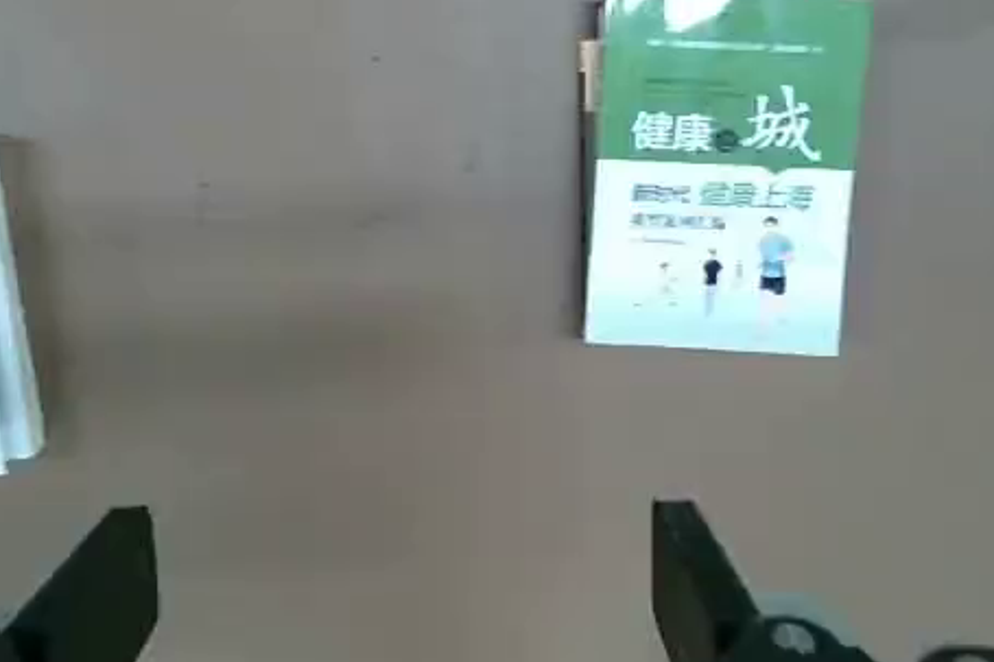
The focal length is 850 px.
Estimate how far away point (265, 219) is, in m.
0.613
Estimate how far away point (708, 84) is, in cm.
55.4
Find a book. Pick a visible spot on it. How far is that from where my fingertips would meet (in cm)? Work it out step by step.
Where the fingertips would meet: at (410, 507), depth ≈ 15.6 cm
Book: at (728, 92), depth ≈ 55.4 cm
Forward = object depth − fingertip depth = 55.4 − 15.6 = 39.8 cm
Right of the fingertips ≈ 18.6 cm
Down from the fingertips ≈ -13.2 cm
Total distance = √(forward² + right² + down²) = √(39.8² + 18.6² + (-13.2)²) = 45.9 cm
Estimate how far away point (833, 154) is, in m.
0.556
